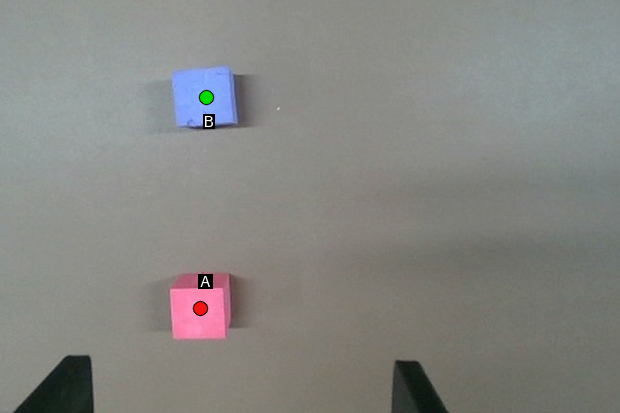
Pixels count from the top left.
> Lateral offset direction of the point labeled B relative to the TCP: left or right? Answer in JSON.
{"answer": "left"}
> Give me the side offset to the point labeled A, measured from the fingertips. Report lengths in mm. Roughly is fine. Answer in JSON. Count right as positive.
{"right_mm": -73}
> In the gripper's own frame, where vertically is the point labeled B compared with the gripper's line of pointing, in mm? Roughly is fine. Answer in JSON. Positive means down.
{"down_mm": -133}
